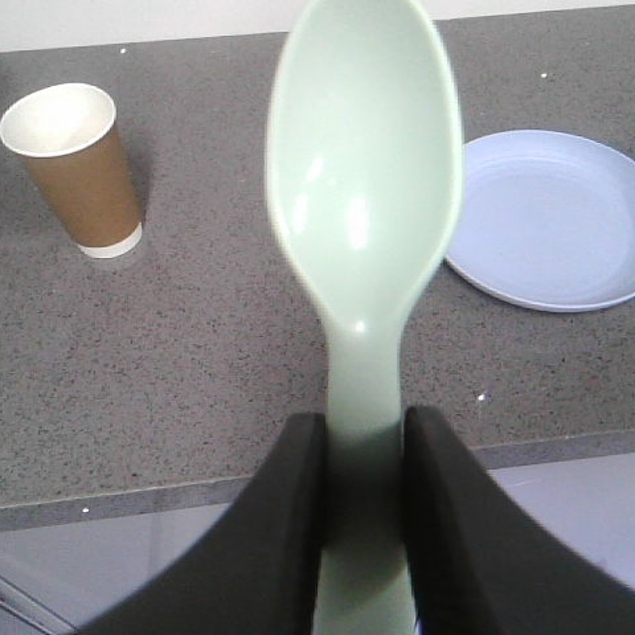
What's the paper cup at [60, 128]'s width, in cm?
The paper cup at [60, 128]: about 7.4 cm.
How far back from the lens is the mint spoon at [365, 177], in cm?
Depth: 13.8 cm.
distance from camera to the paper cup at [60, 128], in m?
About 0.547 m.
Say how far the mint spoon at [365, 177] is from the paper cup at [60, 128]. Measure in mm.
Looks like 491 mm.
